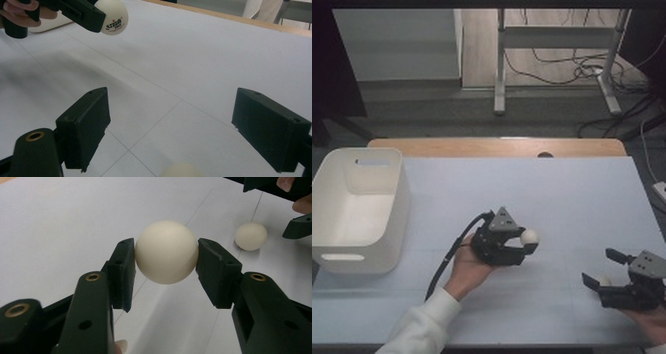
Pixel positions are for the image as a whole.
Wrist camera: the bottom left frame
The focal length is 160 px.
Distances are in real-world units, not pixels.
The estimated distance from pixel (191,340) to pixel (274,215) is 290 millimeters.
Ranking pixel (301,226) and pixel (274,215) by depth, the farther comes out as pixel (274,215).
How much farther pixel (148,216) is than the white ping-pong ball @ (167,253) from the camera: 180 millimeters.
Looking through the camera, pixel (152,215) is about 265 millimeters away.
